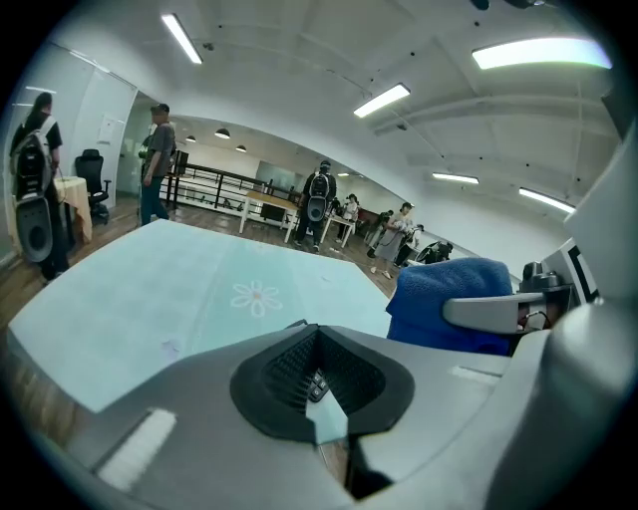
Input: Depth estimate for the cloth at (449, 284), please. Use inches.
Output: roughly 5.3 in
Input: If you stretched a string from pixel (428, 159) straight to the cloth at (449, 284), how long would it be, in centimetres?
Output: roughly 540.2 cm
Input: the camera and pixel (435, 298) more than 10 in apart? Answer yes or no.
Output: no
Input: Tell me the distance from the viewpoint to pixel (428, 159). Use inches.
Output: roughly 138.0 in
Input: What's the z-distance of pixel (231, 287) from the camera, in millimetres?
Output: roughly 414 mm
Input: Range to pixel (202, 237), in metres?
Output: roughly 0.604 m
